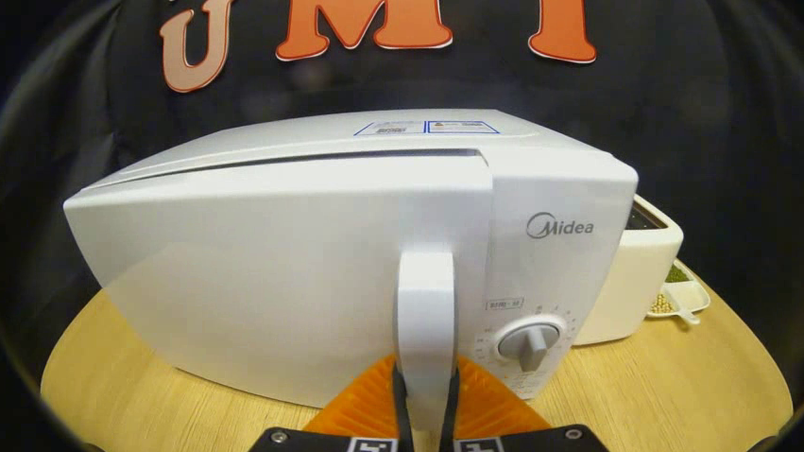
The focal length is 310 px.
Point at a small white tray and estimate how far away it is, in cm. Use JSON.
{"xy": [683, 295], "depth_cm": 30.7}
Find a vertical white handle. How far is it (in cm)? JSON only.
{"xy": [426, 322], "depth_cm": 10.6}
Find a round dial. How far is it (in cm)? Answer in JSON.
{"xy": [531, 342], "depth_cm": 14.6}
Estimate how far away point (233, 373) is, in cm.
19.7
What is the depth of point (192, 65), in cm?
47.4
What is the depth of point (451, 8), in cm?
42.7
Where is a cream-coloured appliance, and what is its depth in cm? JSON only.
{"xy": [641, 275], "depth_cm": 22.6}
